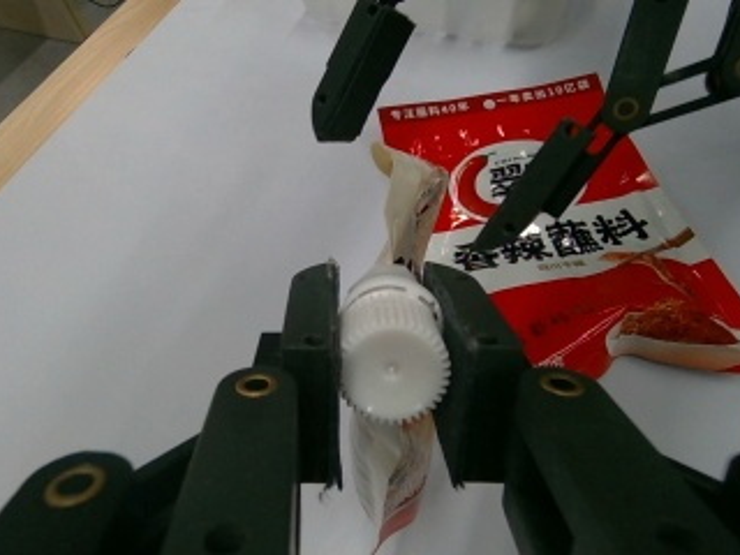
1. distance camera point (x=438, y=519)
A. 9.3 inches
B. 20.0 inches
A. 9.3 inches
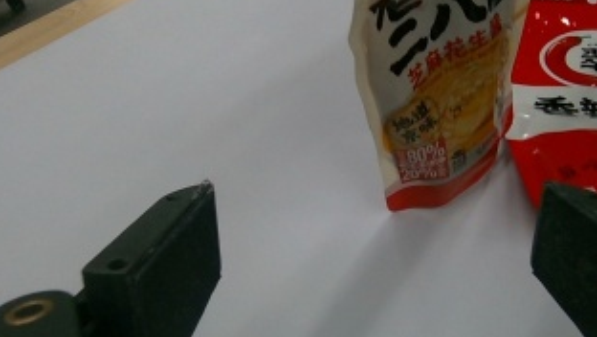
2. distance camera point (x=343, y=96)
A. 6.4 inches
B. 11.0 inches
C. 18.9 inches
B. 11.0 inches
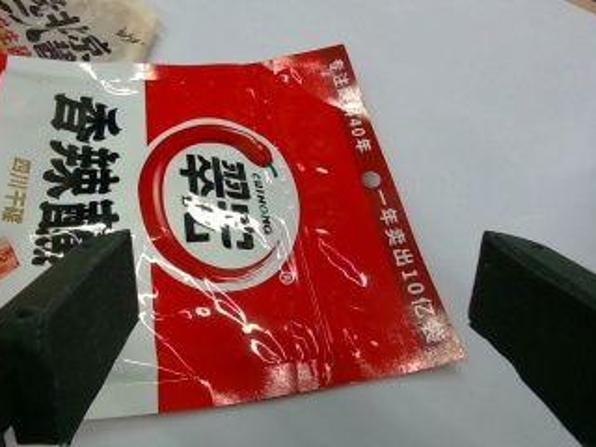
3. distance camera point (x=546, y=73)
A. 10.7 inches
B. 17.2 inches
A. 10.7 inches
